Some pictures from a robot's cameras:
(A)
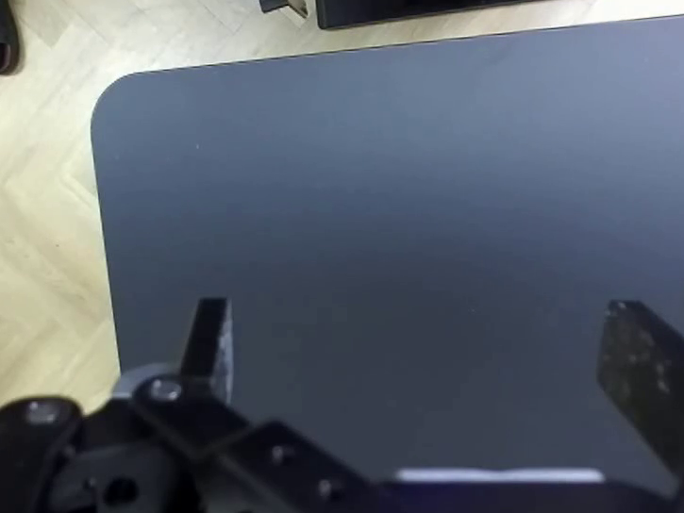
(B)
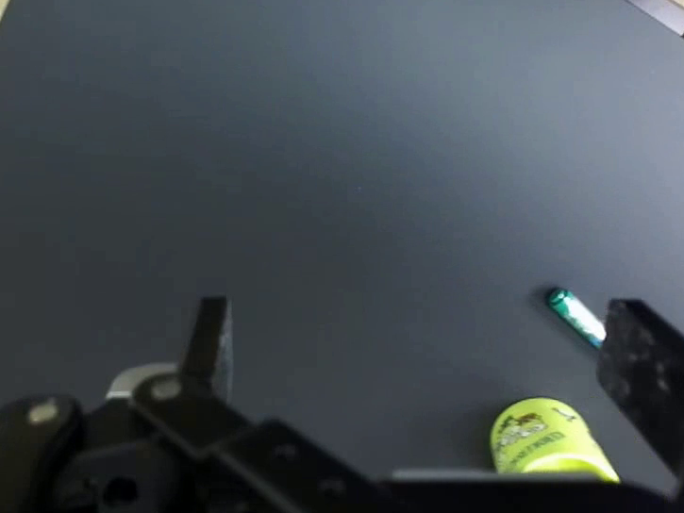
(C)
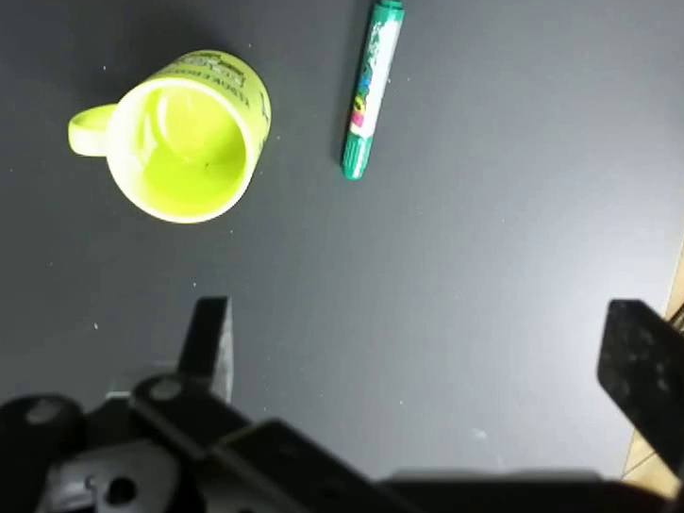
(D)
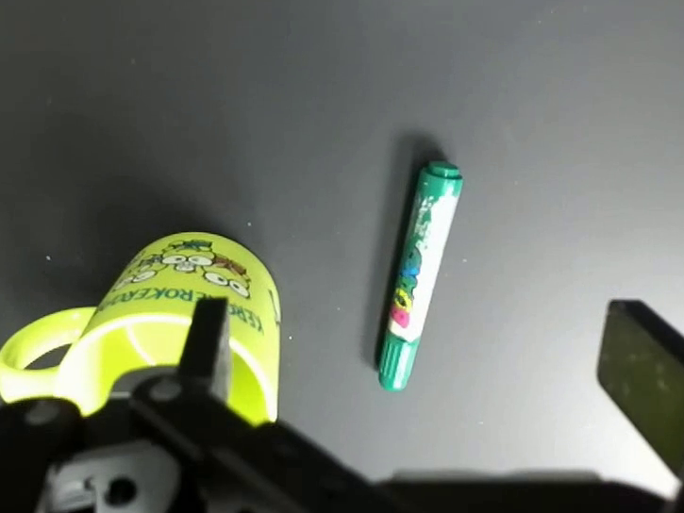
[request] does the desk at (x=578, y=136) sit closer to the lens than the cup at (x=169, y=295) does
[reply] no
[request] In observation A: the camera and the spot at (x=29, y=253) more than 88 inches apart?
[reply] no
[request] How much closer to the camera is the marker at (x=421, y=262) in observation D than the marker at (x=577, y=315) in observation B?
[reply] 10.4 inches
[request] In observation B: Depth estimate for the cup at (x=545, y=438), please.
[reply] 22.2 inches
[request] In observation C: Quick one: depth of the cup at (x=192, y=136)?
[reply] 18.8 inches
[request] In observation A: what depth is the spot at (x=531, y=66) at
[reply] 22.6 inches
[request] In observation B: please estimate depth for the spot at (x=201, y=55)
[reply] 22.6 inches
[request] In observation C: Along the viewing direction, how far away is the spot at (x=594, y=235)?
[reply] 20.0 inches
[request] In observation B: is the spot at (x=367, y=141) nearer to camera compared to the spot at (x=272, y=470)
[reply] no
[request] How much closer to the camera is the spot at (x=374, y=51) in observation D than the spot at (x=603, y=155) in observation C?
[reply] 6.7 inches
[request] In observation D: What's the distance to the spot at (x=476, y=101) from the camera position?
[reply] 12.6 inches
